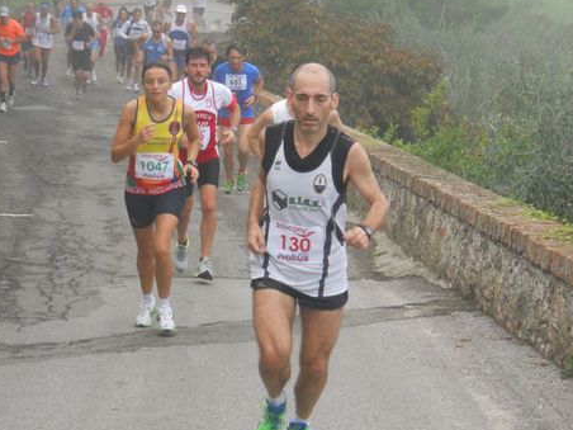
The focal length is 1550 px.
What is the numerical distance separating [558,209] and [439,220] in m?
1.11

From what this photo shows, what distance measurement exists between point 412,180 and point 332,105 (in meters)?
7.34

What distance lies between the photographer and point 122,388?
30.5ft

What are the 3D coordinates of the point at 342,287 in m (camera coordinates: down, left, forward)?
(0.35, -0.27, 7.52)

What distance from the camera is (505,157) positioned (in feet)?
53.0

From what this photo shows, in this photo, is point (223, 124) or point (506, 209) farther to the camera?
point (223, 124)

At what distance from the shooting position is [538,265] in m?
10.6

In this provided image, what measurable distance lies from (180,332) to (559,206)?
4219 millimetres

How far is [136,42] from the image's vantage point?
33495 millimetres

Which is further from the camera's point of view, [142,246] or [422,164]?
[422,164]

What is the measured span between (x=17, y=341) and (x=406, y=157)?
641 cm

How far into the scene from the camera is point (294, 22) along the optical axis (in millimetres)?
28564

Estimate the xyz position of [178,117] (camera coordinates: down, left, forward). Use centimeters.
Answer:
(-71, 79, 1129)

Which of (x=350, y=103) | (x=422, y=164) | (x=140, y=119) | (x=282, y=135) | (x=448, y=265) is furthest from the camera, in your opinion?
(x=350, y=103)

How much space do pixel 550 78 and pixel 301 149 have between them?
44.4 feet

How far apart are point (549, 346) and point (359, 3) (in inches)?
1075

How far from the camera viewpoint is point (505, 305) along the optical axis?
1128 centimetres

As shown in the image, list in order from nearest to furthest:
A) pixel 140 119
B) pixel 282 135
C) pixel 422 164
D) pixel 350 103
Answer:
1. pixel 282 135
2. pixel 140 119
3. pixel 422 164
4. pixel 350 103

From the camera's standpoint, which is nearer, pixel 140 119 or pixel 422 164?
pixel 140 119

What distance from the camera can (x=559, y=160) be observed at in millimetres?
14127

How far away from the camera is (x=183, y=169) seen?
37.3 feet

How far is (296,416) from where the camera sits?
25.1ft

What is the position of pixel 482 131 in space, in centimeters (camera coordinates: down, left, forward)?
(-102, -239, 1893)
